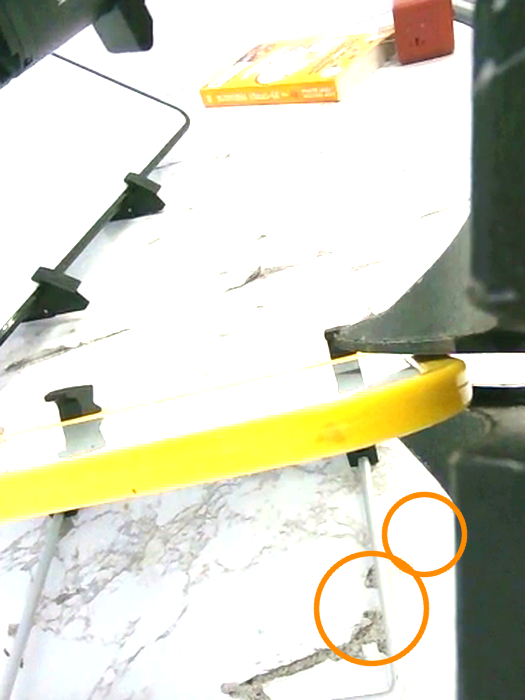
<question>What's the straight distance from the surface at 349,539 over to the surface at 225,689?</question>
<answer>7.1 cm.</answer>
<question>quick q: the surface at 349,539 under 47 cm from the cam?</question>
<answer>Yep.</answer>
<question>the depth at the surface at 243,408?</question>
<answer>29.8 cm.</answer>
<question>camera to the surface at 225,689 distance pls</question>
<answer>19.7 cm.</answer>
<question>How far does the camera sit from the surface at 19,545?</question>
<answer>27.6 cm.</answer>
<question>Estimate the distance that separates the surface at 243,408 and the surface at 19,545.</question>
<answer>12.8 cm.</answer>
